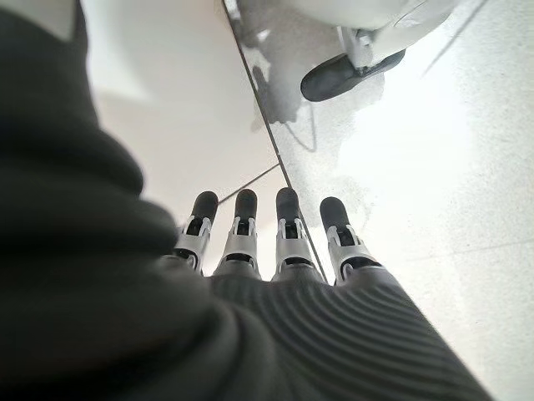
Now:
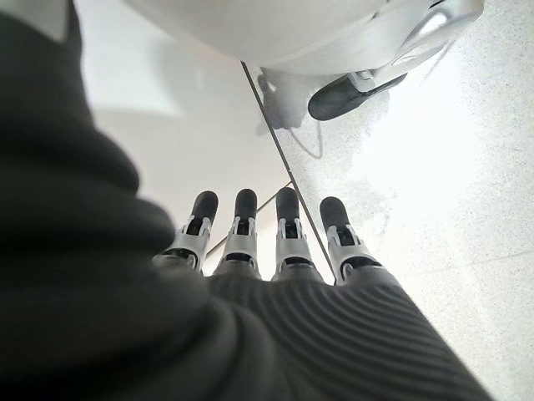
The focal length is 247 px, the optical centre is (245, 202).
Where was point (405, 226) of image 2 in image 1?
[391, 214]
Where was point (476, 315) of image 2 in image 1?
[453, 304]
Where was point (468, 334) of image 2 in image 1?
[444, 322]
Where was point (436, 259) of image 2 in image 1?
[418, 248]
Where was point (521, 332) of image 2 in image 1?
[496, 323]
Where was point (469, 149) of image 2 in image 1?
[459, 138]
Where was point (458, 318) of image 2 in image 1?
[435, 306]
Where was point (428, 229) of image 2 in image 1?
[412, 218]
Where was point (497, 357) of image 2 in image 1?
[471, 345]
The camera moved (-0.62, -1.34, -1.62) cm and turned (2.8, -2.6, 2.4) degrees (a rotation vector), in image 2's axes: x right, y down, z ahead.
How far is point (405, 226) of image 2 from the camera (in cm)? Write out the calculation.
Match in image 1: (391, 214)
Lens distortion: small
With the camera's turn undone = (391, 214) rotated by (-2.8, 2.6, -2.4) degrees = (408, 220)
Disparity in y = 220 - 226 = -6 px, too small to triangulate
Estimated depth ≈ 54.3 cm
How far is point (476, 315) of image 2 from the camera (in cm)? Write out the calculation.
Match in image 1: (453, 304)
Lens distortion: small
With the camera's turn undone = (453, 304) rotated by (-2.8, 2.6, -2.4) degrees = (482, 313)
Disparity in x = 482 - 476 = 6 px, too small to triangulate
Estimated depth ≈ 53.4 cm
